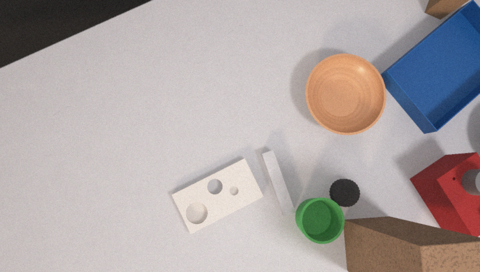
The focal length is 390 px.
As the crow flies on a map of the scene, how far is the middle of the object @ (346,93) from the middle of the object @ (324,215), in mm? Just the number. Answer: 193
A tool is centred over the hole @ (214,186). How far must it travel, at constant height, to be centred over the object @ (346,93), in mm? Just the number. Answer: 243
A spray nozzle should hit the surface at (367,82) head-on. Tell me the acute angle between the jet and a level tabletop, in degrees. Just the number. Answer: 50
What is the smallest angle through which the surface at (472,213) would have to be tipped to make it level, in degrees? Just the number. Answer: 0
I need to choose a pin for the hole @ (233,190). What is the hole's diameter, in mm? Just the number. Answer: 14
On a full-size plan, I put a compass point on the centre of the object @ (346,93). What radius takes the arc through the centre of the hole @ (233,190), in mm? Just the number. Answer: 224
